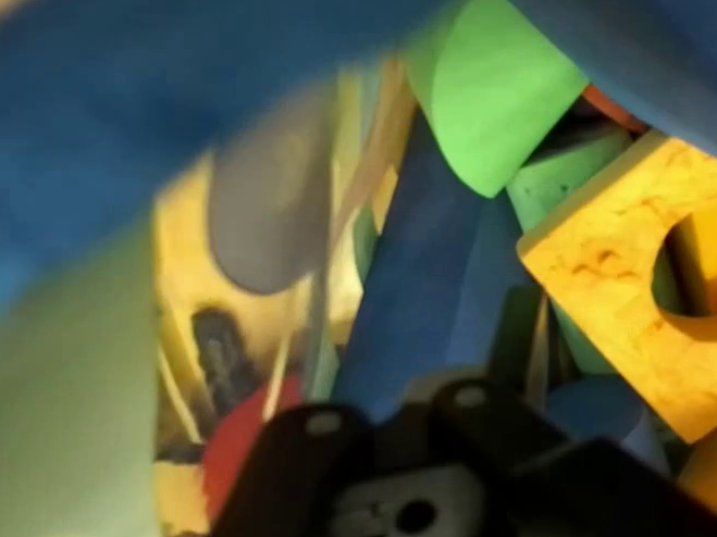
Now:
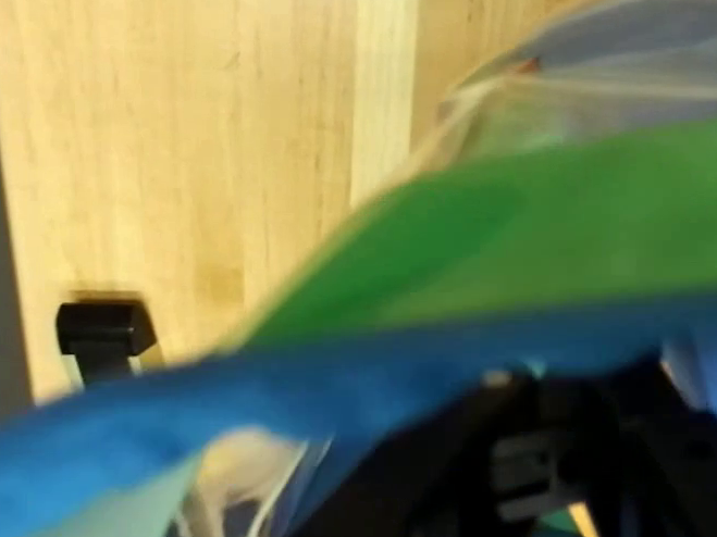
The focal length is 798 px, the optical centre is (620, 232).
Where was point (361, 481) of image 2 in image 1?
on the gripper
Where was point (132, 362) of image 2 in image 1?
hidden
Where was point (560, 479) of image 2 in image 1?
on the gripper
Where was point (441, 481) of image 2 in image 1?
on the gripper
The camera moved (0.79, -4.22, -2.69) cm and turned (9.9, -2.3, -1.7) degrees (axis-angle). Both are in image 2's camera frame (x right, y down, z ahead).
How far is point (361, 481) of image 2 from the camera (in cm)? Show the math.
Match in image 1: it moves with the camera, so can't triangulate
Estimated depth ≈ 9.4 cm
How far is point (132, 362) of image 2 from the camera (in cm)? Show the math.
Match in image 1: hidden, so can't triangulate
Estimated depth ≈ 39.5 cm
